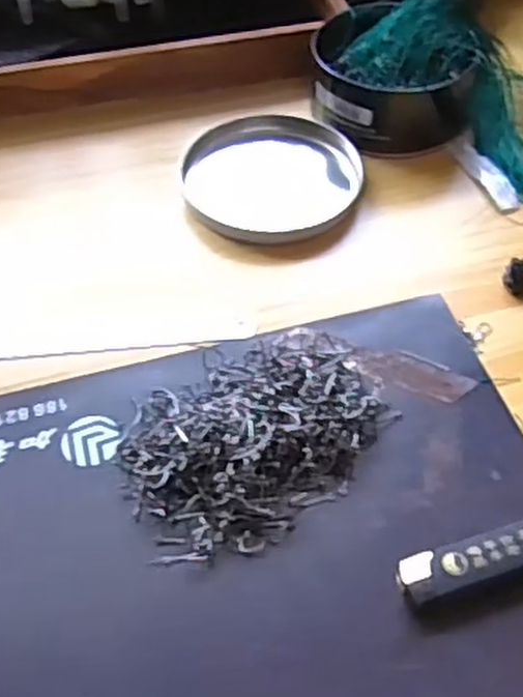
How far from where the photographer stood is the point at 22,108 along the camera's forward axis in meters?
0.543

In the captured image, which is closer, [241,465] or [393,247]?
[241,465]

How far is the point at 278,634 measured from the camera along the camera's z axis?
33.4cm

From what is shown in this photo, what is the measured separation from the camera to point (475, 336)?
0.426m

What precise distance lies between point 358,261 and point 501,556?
0.187 meters

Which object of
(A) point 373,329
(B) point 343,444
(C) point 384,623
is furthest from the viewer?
(A) point 373,329

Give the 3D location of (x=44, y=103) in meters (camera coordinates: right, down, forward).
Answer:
(-0.149, -0.168, 0.546)

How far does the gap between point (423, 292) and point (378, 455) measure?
0.351 feet

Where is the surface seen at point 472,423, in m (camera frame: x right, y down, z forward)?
(0.101, 0.035, 0.392)

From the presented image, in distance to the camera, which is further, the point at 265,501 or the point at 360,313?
the point at 360,313

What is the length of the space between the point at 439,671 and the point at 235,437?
121mm

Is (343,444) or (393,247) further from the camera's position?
(393,247)

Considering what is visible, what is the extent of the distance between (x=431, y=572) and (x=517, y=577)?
36 millimetres

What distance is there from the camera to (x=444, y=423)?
39.1 cm

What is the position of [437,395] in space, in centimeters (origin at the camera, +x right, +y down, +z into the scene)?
(8.7, 2.3, 40.1)

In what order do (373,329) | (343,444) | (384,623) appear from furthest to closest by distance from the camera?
(373,329)
(343,444)
(384,623)

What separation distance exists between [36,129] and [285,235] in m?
0.202

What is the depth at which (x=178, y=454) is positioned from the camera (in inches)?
14.42

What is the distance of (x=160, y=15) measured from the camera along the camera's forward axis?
590mm

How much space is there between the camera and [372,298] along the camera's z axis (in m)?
0.443

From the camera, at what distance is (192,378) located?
404 mm

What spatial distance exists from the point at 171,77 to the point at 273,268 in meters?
0.185

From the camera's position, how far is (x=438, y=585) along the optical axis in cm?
33.3
